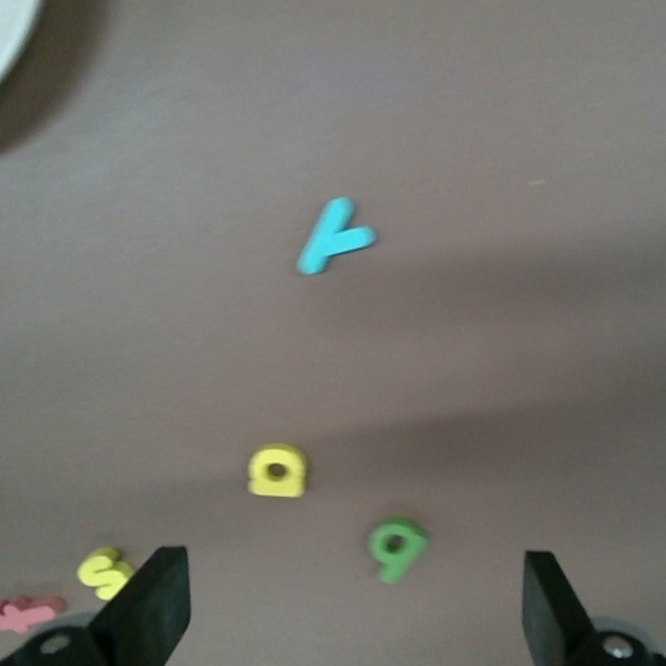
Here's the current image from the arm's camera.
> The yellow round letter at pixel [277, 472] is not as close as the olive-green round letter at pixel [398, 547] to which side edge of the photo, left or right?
right
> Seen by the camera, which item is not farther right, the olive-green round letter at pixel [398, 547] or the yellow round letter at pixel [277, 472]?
the yellow round letter
